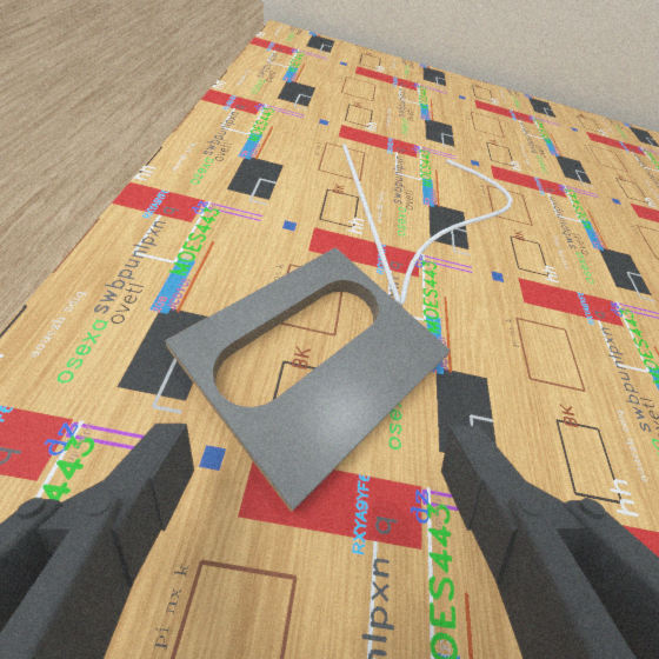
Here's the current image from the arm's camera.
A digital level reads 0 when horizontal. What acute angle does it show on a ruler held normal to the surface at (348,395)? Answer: ~90 degrees
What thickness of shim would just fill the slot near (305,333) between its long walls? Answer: ~3.6 centimetres
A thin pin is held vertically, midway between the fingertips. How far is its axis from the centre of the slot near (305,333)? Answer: ~6.4 centimetres
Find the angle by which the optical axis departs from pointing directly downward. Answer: ~34 degrees
